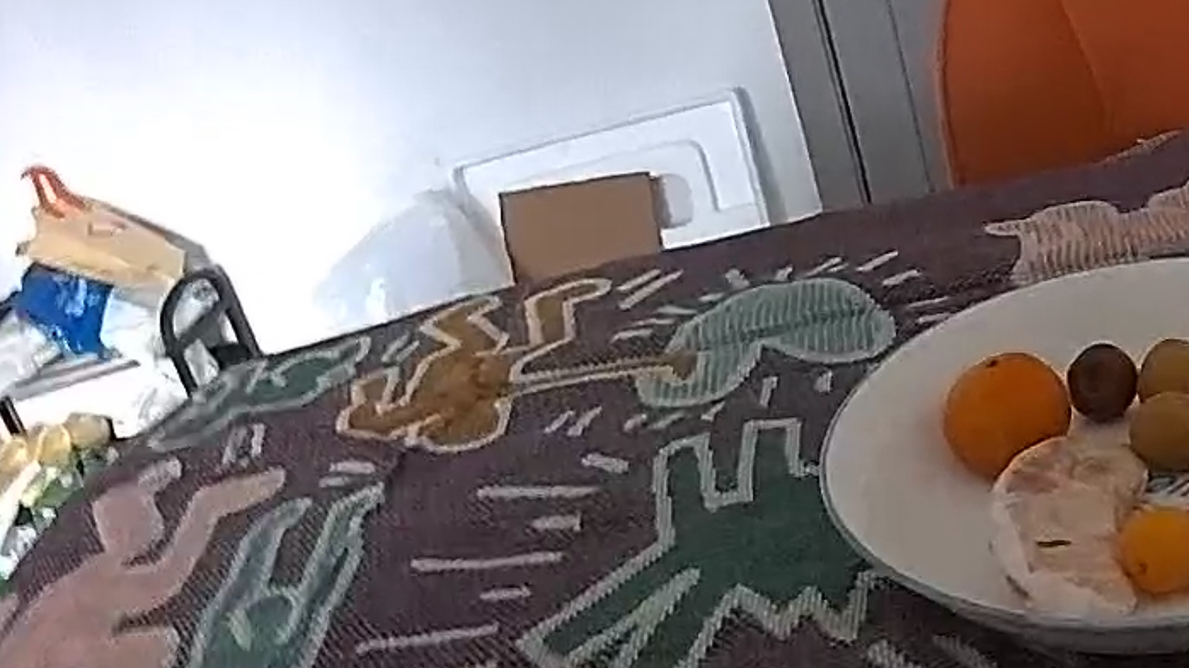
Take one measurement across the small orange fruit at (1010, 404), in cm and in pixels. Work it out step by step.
True size ≈ 4.3 cm
Endpoints: (949, 444), (1058, 374)
Size in pixels = √((1058 - 949)² + (444 - 374)²) = 130 px
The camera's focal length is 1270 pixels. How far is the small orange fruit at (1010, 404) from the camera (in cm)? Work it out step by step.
Depth = focal length · true size / size in pixels = 1270 · 4.3 / 130 = 42.0 cm
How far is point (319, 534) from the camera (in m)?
0.515
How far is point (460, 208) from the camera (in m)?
1.873
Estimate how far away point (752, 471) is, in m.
0.467
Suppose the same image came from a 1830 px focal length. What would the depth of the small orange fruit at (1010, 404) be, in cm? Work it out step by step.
Depth = focal length · true size / size in pixels = 1830 · 4.3 / 130 = 60.5 cm
